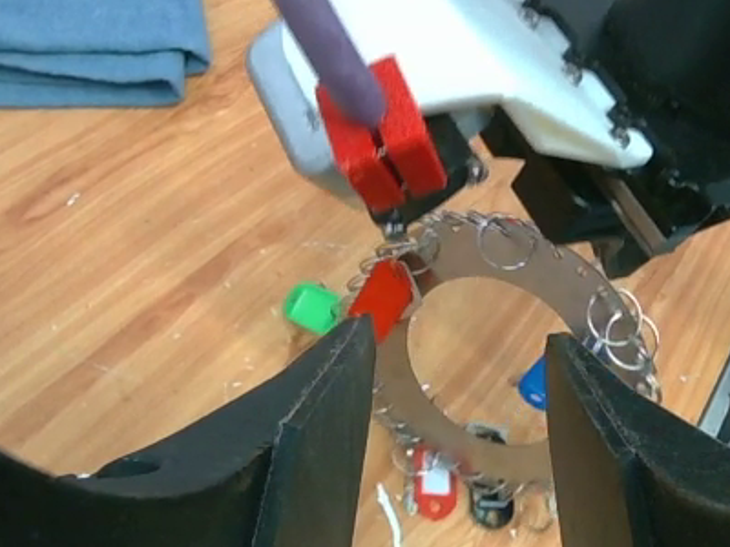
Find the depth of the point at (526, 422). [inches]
around 15.0 in

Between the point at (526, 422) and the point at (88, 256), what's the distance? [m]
around 0.248 m

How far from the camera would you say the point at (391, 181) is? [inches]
around 4.9 in

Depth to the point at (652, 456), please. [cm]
around 7.8 cm

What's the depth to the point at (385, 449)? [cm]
around 36.0 cm

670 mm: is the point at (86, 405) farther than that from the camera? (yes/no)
no

